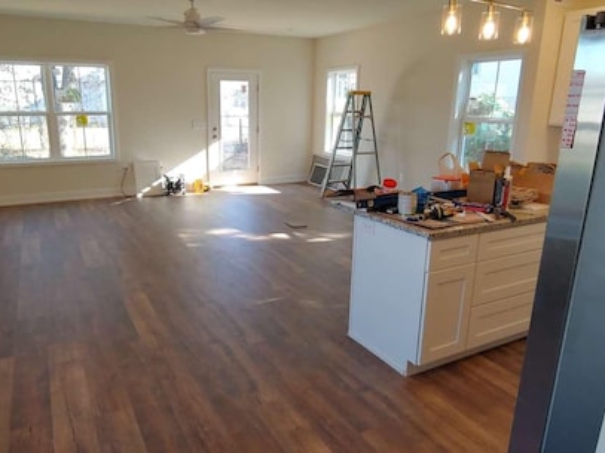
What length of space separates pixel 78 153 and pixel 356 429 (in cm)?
603

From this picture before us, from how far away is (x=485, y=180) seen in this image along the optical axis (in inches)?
111

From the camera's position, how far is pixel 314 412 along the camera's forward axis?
2.26 meters

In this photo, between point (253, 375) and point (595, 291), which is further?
point (253, 375)

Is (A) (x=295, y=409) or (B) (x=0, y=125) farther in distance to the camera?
(B) (x=0, y=125)

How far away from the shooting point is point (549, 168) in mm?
3169

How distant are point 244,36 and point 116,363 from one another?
619cm

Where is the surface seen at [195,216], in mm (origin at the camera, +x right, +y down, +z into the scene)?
(-1365, -132, 5968)

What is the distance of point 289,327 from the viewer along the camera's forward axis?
3085mm

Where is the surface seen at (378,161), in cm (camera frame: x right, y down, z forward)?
(107, -94, 692)

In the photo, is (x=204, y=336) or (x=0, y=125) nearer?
(x=204, y=336)

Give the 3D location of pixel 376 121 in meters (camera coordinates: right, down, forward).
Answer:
(1.05, -1.51, 6.93)

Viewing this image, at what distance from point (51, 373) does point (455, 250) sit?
86.7 inches

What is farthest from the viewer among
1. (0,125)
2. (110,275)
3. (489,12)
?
(0,125)

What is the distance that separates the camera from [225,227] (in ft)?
17.8

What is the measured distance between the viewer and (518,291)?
281 cm

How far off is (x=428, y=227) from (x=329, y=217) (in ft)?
12.1

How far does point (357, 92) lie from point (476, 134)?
1879 mm

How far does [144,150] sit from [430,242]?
5.75 m

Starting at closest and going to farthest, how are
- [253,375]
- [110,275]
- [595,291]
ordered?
[595,291] < [253,375] < [110,275]

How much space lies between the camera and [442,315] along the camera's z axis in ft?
8.29

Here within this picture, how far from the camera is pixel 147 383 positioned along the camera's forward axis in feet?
7.90

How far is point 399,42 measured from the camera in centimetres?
631
